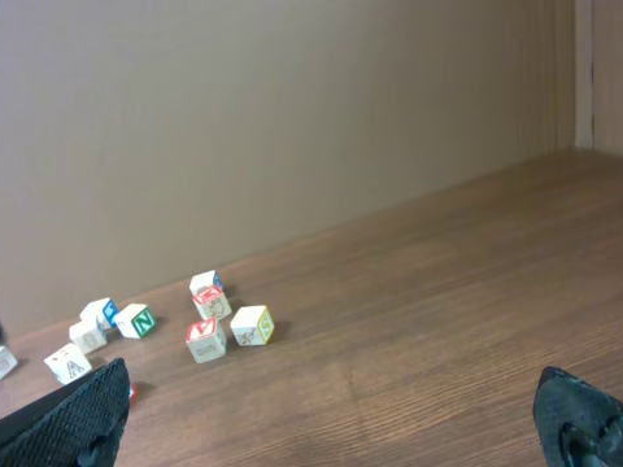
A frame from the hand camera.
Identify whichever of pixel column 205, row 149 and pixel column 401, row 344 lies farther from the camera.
pixel column 205, row 149

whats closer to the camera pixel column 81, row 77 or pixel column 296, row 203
pixel column 81, row 77

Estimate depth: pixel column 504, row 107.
628 millimetres

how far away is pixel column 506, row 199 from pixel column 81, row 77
571 millimetres

